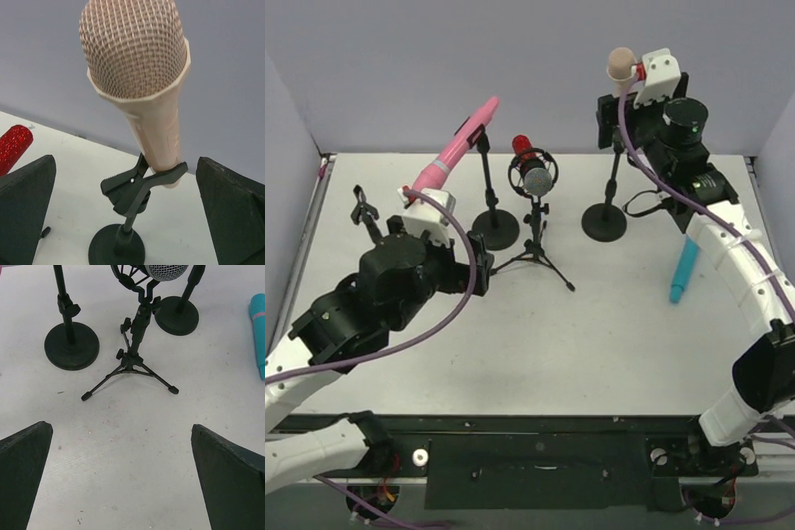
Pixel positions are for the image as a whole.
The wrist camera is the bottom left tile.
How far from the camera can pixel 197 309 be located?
0.61 meters

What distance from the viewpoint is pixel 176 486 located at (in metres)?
0.44

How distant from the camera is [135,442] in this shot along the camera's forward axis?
0.46m

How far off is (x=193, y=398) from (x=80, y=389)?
9.40 inches

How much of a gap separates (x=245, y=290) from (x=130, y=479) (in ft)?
1.94

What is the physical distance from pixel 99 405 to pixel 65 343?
0.15m

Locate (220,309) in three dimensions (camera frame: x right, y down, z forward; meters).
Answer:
(0.228, -0.228, 0.624)

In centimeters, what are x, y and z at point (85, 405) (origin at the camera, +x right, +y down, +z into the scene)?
(-9.4, 1.6, 47.4)

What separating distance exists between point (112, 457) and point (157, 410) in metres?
0.13

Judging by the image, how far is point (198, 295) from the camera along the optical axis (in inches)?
24.82

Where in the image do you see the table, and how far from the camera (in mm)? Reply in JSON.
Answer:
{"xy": [116, 475], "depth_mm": 435}

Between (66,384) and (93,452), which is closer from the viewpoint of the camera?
(93,452)

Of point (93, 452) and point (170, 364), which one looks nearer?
point (93, 452)

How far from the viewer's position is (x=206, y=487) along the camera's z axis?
0.12 meters

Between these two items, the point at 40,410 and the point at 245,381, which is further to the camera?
the point at 245,381

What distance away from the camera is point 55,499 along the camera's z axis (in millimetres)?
405

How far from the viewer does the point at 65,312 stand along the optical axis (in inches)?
14.94

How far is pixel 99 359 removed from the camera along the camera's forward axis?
517 mm
